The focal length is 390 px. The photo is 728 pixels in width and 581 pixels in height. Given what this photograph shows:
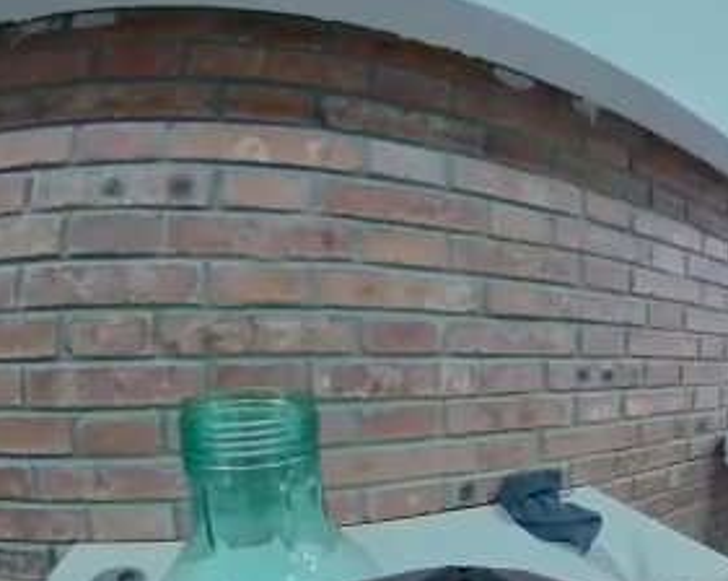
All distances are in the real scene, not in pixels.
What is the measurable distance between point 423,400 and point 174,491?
33.5cm

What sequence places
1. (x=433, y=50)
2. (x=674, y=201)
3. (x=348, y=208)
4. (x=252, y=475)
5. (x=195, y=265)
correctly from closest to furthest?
(x=252, y=475) → (x=195, y=265) → (x=348, y=208) → (x=433, y=50) → (x=674, y=201)

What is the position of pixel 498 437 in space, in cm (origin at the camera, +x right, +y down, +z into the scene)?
(19.2, 21.0, 51.2)

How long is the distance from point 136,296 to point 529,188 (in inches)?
21.23

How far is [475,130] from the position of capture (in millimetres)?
545

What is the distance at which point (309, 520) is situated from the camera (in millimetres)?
156

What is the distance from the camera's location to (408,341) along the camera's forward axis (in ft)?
1.637

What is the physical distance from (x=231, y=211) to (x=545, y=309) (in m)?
0.445

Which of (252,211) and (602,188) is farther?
(602,188)

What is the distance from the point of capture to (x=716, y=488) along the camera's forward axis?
0.606m

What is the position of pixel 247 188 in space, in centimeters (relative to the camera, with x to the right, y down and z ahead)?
(-13.9, -12.3, 48.1)

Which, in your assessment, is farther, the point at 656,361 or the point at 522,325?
the point at 656,361

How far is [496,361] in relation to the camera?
1.710ft

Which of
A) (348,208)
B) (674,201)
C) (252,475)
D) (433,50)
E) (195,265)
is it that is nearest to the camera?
(252,475)

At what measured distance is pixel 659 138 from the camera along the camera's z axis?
62.4cm

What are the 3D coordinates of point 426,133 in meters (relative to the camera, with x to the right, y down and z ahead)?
(0.078, -0.215, 0.530)

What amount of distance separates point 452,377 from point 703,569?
401 millimetres

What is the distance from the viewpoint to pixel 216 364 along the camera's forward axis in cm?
45.4

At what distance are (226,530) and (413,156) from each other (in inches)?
19.05

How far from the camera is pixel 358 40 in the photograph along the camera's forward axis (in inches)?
20.52

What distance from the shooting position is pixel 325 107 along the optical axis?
0.506 m

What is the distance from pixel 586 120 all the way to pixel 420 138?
308 millimetres

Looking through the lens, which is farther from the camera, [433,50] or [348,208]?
[433,50]
